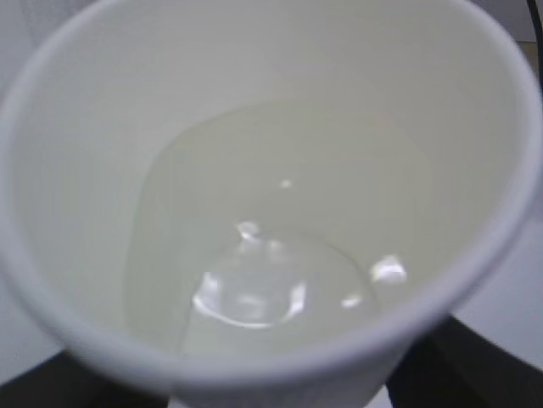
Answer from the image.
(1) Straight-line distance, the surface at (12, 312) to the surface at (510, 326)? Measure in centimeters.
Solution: approx. 31.9 centimeters
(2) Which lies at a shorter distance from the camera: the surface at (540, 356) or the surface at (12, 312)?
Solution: the surface at (540, 356)
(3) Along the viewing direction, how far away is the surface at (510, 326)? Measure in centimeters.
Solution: approx. 25.1 centimeters
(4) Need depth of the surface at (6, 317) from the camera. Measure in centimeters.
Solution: approx. 28.2 centimeters
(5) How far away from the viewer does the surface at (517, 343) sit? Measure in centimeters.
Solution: approx. 24.3 centimeters
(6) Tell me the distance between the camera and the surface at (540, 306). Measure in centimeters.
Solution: approx. 25.8 centimeters
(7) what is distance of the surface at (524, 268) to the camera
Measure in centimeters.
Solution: approx. 27.7 centimeters
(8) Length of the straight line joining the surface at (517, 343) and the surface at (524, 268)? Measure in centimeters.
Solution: approx. 5.6 centimeters
